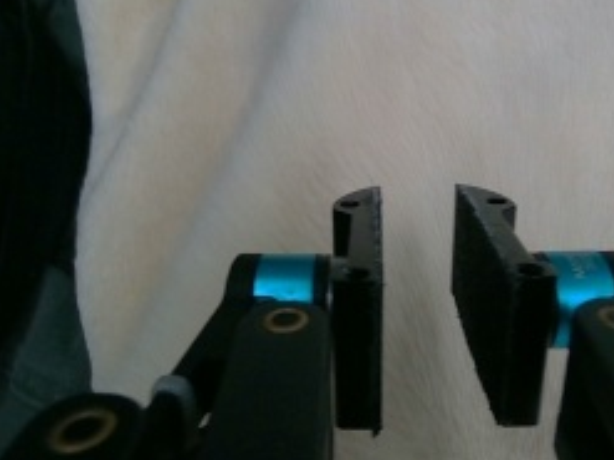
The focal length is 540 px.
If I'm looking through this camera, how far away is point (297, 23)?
approximately 20.1 cm
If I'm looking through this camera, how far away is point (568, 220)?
approximately 15.0 cm
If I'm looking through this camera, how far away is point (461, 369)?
approximately 14.4 cm
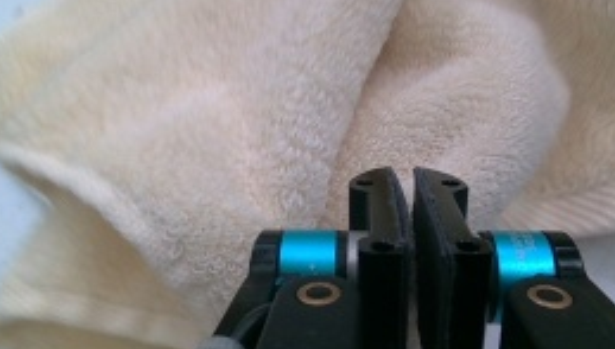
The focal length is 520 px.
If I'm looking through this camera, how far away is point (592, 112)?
approximately 14.8 cm
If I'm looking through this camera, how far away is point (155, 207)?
approximately 13.3 cm
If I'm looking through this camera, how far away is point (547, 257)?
approximately 7.7 cm
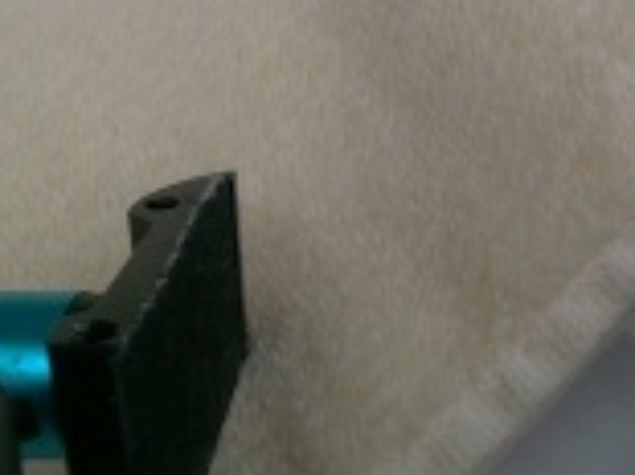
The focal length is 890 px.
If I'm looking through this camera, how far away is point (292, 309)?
approximately 10.2 cm
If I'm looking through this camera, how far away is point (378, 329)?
approximately 9.9 cm
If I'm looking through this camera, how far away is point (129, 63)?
approximately 12.5 cm
